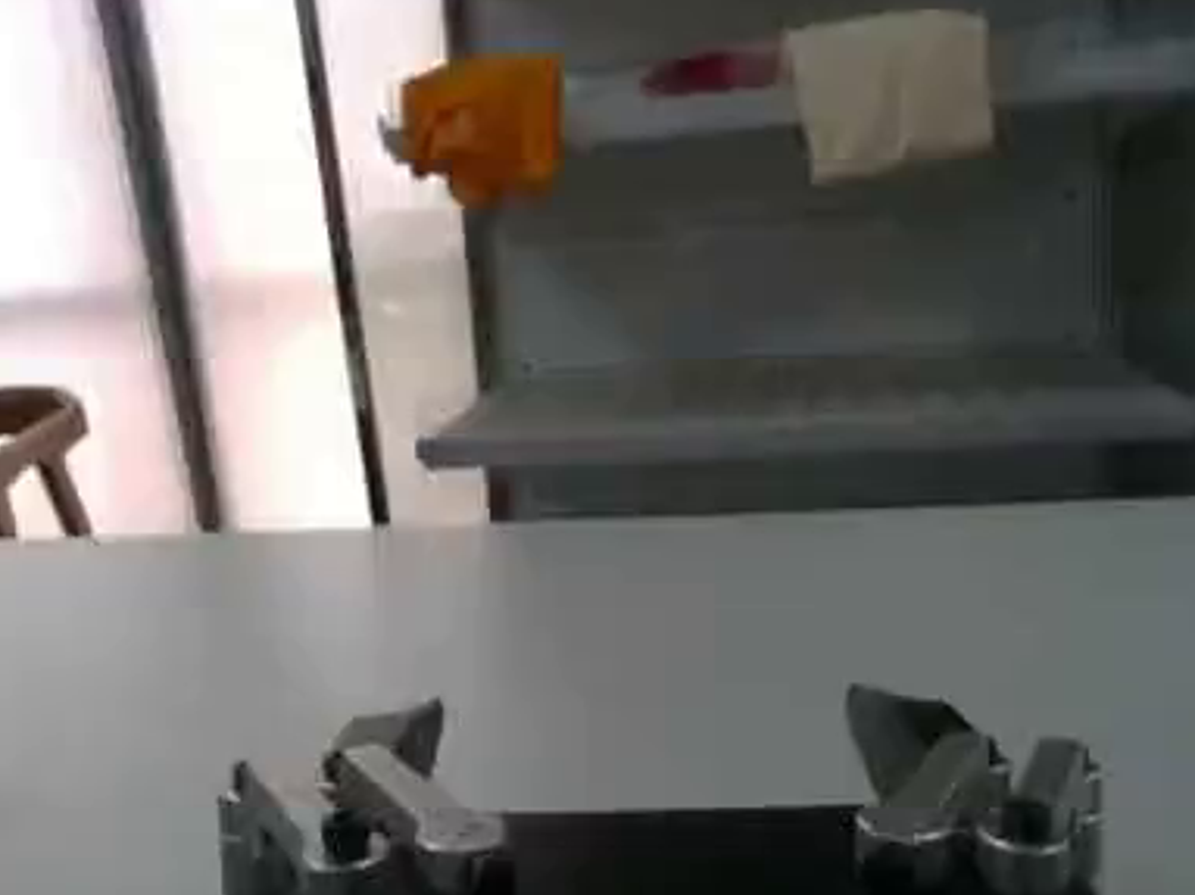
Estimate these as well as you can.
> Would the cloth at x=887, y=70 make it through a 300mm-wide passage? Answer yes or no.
yes
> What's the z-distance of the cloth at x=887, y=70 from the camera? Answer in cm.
106.0cm.
